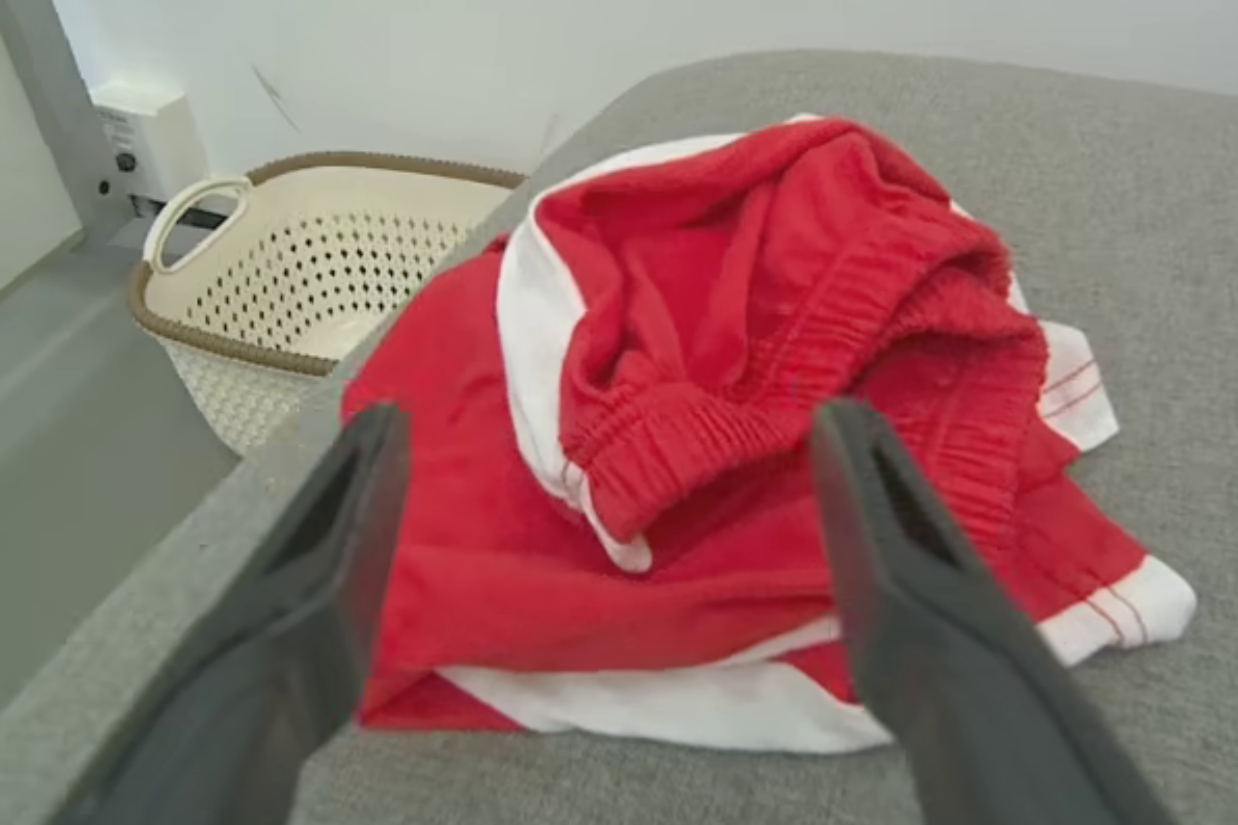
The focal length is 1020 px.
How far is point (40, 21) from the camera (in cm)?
77.1
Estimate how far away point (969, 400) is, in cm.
18.3
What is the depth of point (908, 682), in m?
0.078
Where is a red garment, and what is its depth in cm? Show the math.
Position in the image: (750, 275)
Opposite edges: (597, 169), (810, 748)
Size in pixels = √((810 - 597)² + (748 - 169)²) = 617 px
Actual size ≈ 11.2 cm
Depth = focal length · actual size / size in pixels = 1020 · 11.2 / 617 = 18.5 cm
